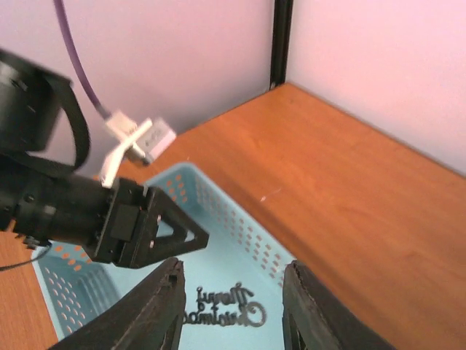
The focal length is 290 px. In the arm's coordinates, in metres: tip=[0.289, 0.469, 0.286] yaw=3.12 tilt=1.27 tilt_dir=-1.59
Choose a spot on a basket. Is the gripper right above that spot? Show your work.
Basket: pixel (242, 254)
Where the gripper would land: below the image
Offset right in the image ≈ 0.002 m
Offset up in the image ≈ 0.149 m
Image right, in the arm's axes = (cos(yaw), sin(yaw)) = (cos(3.12), sin(3.12)) = (-1.000, 0.022)
Image up, in the arm's axes = (-sin(yaw), cos(yaw)) = (-0.022, -1.000)
Move = offset right * image right + offset up * image up = 0.002 * (-1.000, 0.022) + 0.149 * (-0.022, -1.000) = (-0.005, -0.149) m
Goal = tip + move = (0.289, 0.469) + (-0.005, -0.149) = (0.284, 0.320) m
Length of the move = sqrt((-0.005)^2 + (-0.149)^2) = 0.149 m
Lined up (within 0.02 m)? 0.149 >= 0.02, so no
